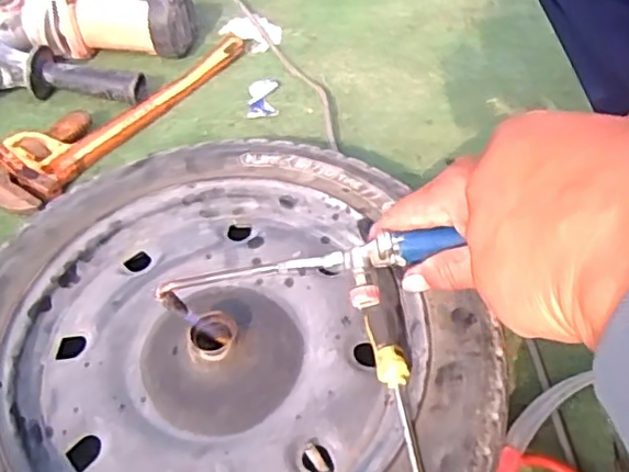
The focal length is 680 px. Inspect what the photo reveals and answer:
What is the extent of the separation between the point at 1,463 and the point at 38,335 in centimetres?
11.3

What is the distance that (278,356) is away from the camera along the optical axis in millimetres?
531

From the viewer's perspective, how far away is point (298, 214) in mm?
612

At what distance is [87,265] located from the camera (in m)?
0.597

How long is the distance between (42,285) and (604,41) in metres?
0.471

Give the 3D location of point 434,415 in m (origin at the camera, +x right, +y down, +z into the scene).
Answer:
(0.083, 0.124, 0.464)

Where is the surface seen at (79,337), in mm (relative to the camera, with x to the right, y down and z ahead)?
(-190, 82, 555)

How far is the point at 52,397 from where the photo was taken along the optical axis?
1.735ft

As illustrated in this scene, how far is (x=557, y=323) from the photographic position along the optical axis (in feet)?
0.802

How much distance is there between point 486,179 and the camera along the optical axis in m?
0.278

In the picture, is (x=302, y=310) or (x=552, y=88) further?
(x=552, y=88)

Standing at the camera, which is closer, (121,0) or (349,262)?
(349,262)

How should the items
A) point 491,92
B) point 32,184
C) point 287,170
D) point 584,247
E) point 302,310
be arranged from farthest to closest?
point 491,92, point 32,184, point 287,170, point 302,310, point 584,247

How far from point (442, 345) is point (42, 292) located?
1.075 feet

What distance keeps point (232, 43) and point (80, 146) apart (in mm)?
260

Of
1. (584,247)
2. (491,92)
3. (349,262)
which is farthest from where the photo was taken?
(491,92)

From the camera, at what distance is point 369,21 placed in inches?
36.58

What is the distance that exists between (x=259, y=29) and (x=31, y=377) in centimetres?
57.3

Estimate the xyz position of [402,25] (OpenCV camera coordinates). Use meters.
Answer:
(0.120, -0.286, 0.916)

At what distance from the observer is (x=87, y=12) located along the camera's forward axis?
0.830 metres

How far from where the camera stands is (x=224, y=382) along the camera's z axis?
52.2 centimetres

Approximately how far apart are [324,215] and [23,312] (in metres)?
0.259

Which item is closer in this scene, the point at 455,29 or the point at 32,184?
the point at 32,184
